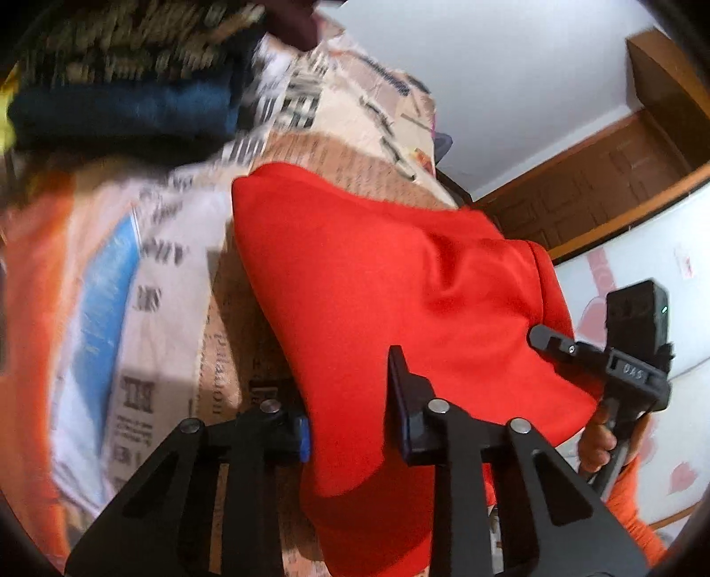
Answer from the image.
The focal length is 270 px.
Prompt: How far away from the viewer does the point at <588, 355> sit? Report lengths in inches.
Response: 6.0 inches

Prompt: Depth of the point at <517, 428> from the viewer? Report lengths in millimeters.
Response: 63 millimeters

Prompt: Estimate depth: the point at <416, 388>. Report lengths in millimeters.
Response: 88 millimeters

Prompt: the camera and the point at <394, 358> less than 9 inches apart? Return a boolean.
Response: true

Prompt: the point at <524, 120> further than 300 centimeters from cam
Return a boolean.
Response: false

